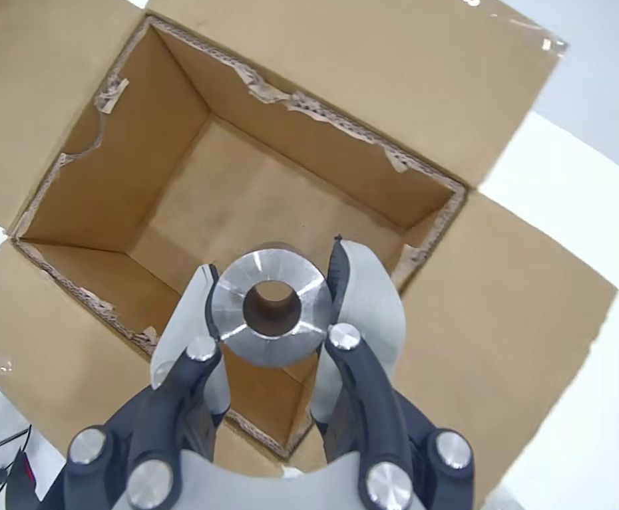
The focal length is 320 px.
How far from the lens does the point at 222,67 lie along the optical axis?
0.26 m

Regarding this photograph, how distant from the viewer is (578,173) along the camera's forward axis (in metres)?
0.37

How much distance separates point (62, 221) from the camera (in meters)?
0.29

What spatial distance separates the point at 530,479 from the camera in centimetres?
34.6

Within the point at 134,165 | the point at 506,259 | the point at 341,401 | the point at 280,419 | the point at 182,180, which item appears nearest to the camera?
the point at 341,401

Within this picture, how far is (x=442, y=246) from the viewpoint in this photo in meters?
0.22

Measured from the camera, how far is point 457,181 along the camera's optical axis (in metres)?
0.23

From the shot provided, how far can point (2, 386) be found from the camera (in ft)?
0.79

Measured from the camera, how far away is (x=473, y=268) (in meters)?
0.22

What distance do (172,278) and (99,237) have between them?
95mm

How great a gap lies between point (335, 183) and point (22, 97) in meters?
0.30

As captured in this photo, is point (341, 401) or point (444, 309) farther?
point (444, 309)

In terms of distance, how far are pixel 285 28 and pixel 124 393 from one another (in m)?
0.30

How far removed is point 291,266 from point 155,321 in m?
0.23

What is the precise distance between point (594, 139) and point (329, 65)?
1.396ft

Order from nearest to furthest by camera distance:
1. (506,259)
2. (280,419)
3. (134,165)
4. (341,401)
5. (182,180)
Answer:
1. (341,401)
2. (506,259)
3. (280,419)
4. (134,165)
5. (182,180)

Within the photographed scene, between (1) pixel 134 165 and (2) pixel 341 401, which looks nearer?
(2) pixel 341 401

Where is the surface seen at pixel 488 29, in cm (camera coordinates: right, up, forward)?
(12.4, 15.6, 22.1)

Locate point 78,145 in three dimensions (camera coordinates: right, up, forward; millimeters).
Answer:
(-207, 99, 266)

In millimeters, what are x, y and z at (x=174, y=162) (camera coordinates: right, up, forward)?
(-174, 118, 394)

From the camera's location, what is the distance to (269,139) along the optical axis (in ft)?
1.20

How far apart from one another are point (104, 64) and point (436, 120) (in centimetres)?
27.0
